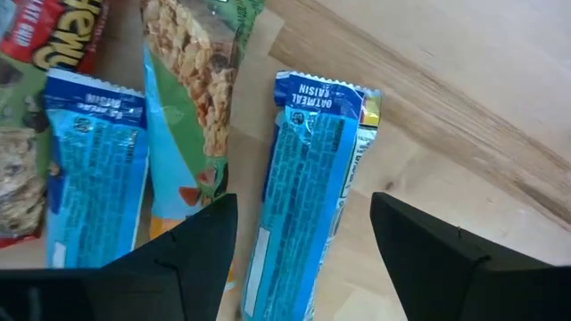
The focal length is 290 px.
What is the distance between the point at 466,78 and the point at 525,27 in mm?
27

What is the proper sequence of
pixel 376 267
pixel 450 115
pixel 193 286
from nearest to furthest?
1. pixel 193 286
2. pixel 450 115
3. pixel 376 267

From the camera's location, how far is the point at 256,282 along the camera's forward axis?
0.121m

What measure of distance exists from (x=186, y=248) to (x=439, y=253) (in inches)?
2.35

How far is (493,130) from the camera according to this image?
12.2 centimetres

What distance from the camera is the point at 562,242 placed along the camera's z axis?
0.145 m

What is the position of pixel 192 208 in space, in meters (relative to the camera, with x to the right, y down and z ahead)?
(-0.031, 0.017, 0.097)

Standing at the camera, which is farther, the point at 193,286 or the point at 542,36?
the point at 542,36

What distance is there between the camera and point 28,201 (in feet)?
0.338

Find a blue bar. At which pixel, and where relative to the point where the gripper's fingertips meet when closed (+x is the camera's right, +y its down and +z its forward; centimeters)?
[307, 169], offset (-0.2, -1.4, -0.7)

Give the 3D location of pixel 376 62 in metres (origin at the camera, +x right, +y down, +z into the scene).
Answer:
(0.035, -0.036, 0.109)

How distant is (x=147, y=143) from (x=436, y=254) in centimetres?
9.1

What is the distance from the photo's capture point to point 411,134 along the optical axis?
0.120 meters

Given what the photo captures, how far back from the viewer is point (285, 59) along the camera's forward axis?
0.350 feet

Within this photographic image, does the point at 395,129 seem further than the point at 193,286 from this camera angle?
Yes

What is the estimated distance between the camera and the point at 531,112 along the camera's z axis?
12.0 centimetres

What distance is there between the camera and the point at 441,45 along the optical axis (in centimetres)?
10.9

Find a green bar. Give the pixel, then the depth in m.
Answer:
[182, 98], 0.085 m

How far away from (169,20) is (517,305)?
10.0 cm
